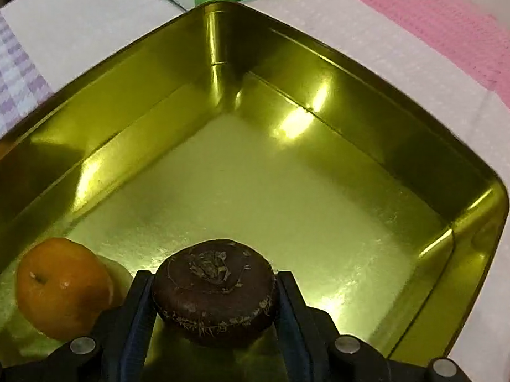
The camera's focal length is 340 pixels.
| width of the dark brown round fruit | 0.038 m. |
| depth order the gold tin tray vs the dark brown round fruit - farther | The gold tin tray. |
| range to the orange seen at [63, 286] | 0.114 m. |
